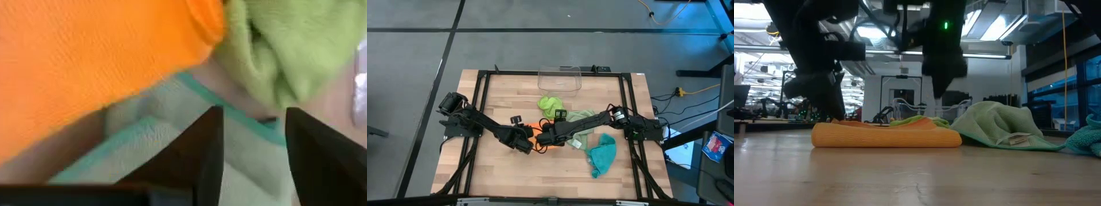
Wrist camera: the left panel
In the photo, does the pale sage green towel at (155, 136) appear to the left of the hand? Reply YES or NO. YES.
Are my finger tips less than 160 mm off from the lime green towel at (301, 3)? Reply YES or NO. YES.
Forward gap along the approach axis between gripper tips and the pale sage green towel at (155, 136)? 0.04 m.
